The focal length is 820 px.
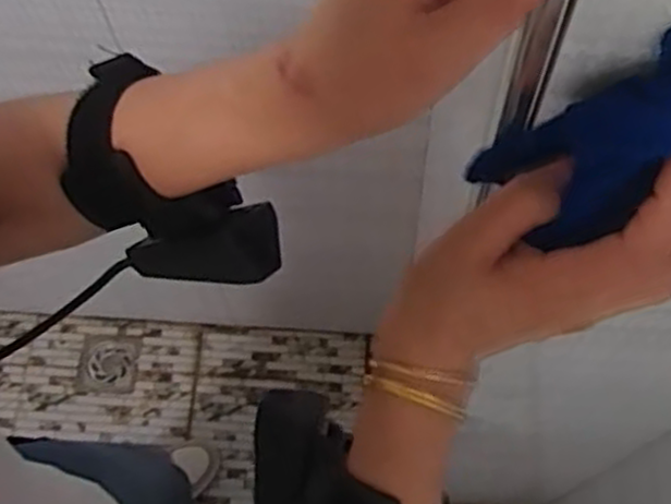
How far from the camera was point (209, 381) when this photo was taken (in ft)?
4.840

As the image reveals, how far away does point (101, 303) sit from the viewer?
1509mm

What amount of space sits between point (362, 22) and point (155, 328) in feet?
4.346

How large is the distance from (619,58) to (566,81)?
0.066 feet

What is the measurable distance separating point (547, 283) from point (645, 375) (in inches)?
14.15

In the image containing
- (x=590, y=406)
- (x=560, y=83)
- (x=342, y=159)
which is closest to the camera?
(x=560, y=83)

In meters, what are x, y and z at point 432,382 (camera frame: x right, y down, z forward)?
(0.040, 0.053, 0.335)

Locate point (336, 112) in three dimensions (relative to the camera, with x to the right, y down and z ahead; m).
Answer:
(0.000, -0.046, 0.273)

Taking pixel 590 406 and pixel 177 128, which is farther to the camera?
pixel 590 406

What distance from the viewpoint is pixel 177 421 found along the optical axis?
1.443m

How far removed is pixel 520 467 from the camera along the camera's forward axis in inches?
51.38

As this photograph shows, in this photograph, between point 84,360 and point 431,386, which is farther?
point 84,360

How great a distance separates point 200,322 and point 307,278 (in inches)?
8.39

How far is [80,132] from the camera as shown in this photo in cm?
33.0

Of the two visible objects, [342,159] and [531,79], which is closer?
[531,79]

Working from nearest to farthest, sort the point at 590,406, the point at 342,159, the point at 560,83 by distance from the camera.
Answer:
the point at 560,83, the point at 590,406, the point at 342,159

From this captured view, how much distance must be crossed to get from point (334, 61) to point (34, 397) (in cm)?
133.7

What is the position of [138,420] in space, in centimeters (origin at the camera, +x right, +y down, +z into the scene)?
(-33.8, 29.0, 144.2)

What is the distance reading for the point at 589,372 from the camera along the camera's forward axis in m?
0.599

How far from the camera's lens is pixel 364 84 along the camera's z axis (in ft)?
0.855

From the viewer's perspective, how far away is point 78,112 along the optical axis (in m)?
0.330

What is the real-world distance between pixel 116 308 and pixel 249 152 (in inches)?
50.33

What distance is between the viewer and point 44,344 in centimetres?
148.7
